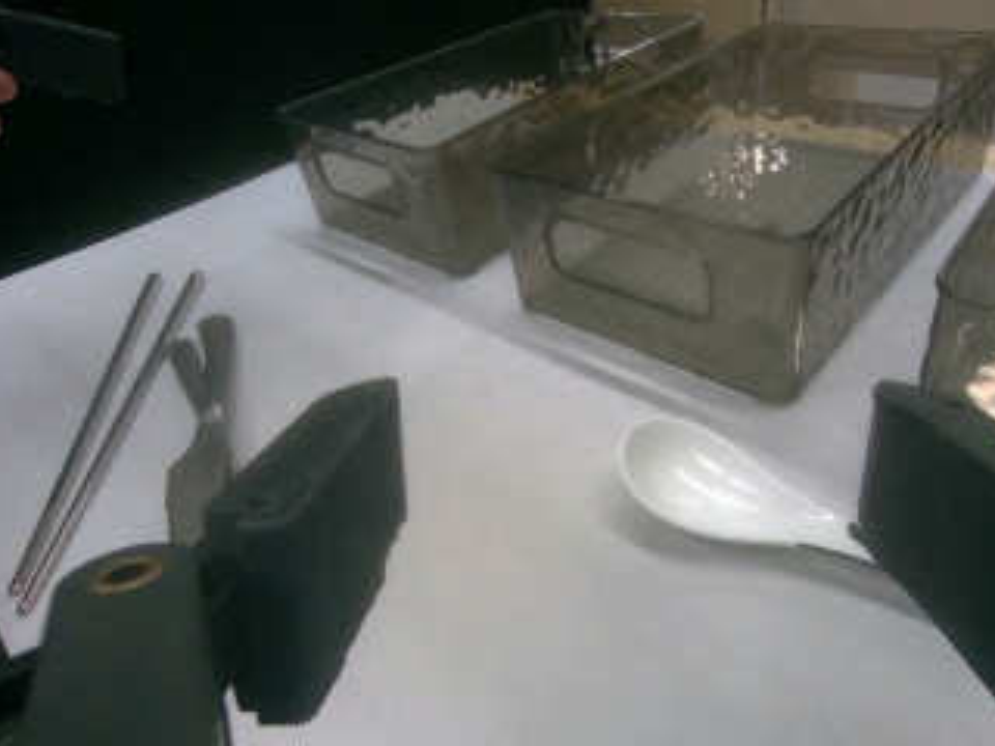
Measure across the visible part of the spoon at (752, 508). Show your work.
Actual size: about 8.2 cm
Edges: (621, 442), (852, 558)
Size in pixels = sqrt((852 - 621)^2 + (558 - 442)^2) = 258 px
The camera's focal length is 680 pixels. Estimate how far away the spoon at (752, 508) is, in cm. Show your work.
Depth = focal length * actual size / size in pixels = 680 * 8.2 / 258 = 21.6 cm
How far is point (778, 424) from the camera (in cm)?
26.6
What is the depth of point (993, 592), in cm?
6.9
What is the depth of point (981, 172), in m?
0.399
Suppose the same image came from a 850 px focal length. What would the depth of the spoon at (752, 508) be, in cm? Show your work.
Depth = focal length * actual size / size in pixels = 850 * 8.2 / 258 = 27.0 cm
